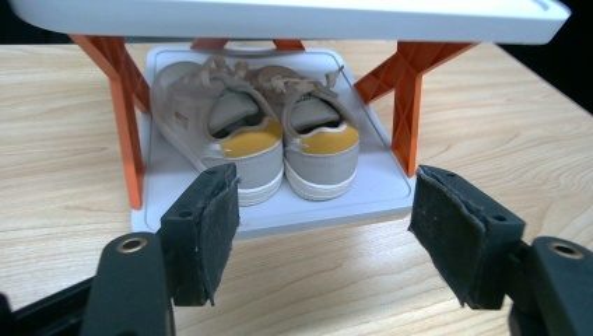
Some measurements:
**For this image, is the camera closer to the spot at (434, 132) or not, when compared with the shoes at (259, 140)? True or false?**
false

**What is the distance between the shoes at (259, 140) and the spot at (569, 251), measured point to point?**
about 16.9 centimeters

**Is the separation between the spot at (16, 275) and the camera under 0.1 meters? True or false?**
false

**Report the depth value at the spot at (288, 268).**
about 22.4 centimeters

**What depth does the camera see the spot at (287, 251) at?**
about 23.3 centimeters

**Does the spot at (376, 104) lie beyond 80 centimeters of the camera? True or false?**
false

